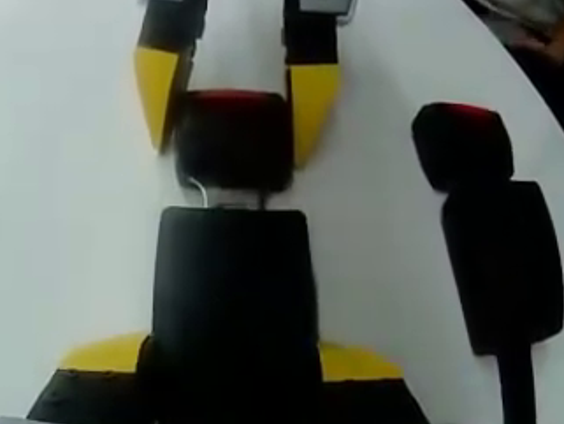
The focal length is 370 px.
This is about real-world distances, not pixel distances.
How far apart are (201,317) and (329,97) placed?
0.106 m

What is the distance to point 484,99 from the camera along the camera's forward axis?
238mm

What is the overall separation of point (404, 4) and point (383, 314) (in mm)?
298

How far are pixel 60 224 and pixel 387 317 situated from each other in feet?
0.463

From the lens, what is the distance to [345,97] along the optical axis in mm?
210

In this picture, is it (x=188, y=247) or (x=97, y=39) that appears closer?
(x=188, y=247)

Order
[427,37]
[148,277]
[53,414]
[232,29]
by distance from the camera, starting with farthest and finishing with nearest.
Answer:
[427,37] → [232,29] → [148,277] → [53,414]

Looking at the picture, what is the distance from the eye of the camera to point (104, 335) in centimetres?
12.0

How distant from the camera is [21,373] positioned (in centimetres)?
10.4

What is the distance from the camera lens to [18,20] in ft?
0.731

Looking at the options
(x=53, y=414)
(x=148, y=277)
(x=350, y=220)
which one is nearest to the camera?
(x=53, y=414)

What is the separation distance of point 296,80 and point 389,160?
0.222 ft

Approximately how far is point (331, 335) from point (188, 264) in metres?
0.061

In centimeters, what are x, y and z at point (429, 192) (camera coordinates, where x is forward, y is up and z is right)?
(18.1, 0.8, 7.6)

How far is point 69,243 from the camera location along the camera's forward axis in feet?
0.447

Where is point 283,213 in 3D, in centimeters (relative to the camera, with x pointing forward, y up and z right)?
(12.6, -0.1, 0.1)

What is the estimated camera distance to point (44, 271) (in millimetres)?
127

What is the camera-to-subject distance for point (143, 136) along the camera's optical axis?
173mm

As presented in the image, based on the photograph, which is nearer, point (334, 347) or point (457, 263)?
point (334, 347)

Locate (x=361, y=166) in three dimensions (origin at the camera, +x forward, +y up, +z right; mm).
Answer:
(183, 22, 40)

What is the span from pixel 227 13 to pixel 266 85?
0.093m

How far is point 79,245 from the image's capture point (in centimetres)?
13.7
